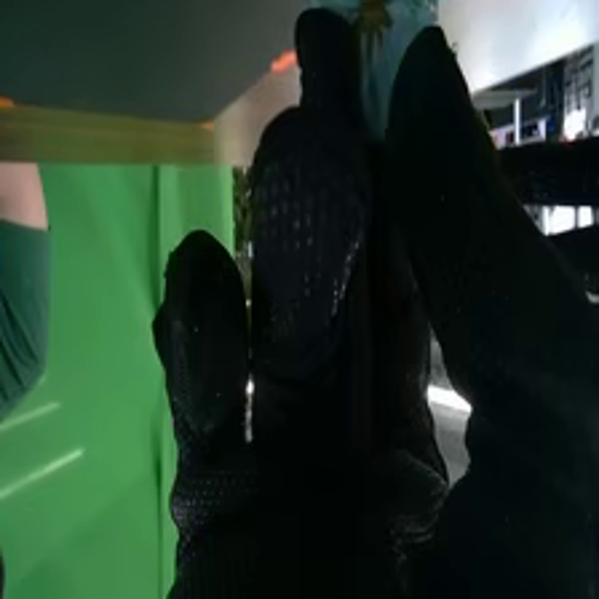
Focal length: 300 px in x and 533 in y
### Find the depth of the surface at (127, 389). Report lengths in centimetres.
115.3

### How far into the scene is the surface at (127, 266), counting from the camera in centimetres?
113.1

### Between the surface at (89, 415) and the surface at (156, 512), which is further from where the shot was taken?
surface at (156, 512)

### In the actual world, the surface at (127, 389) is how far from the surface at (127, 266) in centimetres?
26.6

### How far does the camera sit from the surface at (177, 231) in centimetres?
121.9

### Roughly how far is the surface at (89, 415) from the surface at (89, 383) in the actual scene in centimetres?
6.6

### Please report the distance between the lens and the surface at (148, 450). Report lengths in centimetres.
121.7

